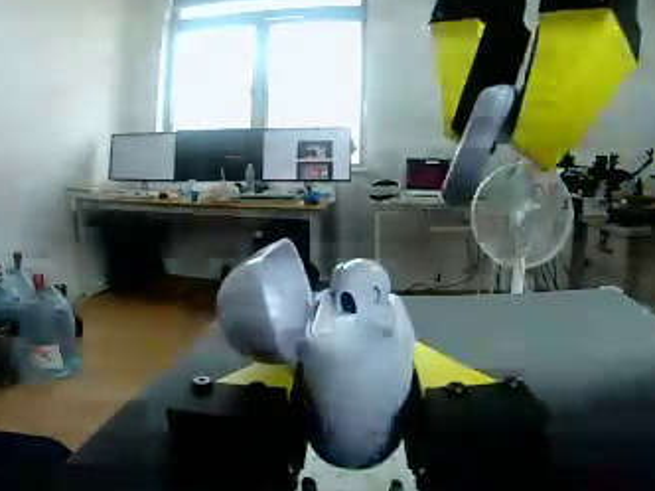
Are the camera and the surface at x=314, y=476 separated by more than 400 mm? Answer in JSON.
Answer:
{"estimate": false}
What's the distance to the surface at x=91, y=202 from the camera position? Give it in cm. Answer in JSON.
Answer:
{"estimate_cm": 236.8}
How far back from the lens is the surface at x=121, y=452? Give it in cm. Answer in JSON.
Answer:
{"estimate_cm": 29.0}
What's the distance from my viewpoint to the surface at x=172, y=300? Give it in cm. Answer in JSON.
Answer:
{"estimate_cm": 270.8}
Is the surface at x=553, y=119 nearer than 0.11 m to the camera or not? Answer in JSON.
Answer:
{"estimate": true}
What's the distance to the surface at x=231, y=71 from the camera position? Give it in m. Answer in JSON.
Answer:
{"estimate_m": 2.897}
